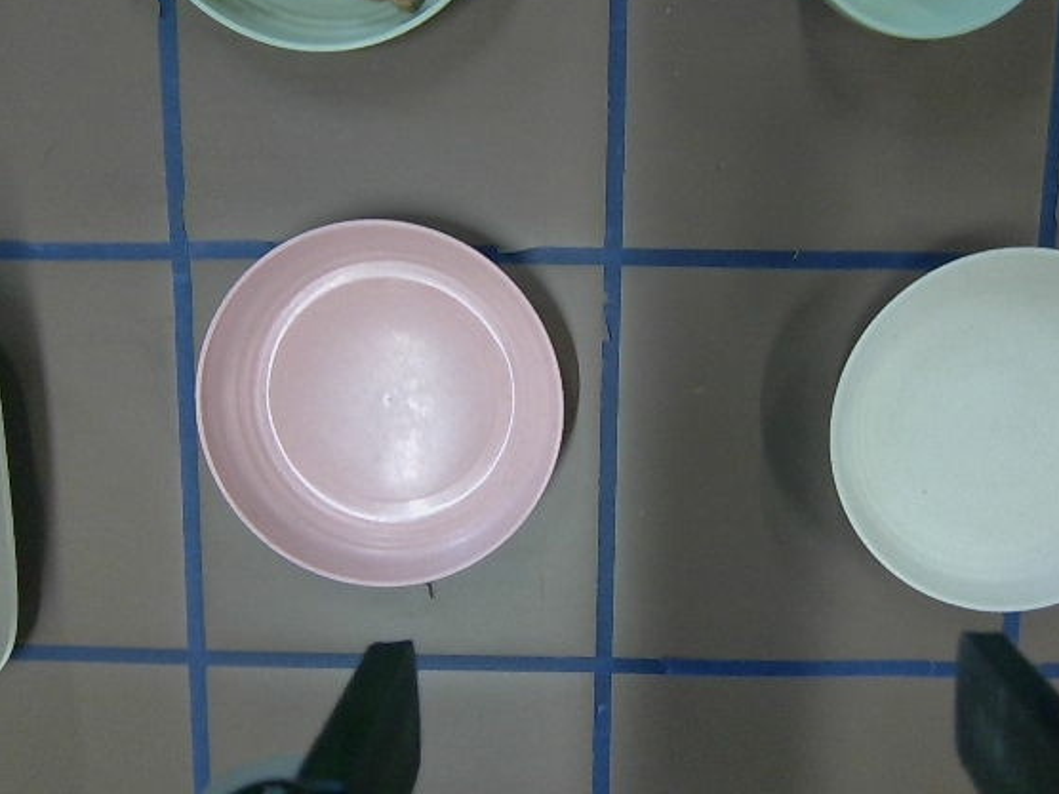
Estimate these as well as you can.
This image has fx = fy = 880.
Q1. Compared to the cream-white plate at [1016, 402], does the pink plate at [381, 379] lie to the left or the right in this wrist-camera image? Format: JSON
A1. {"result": "left"}

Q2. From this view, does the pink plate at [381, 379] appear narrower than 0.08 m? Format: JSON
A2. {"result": false}

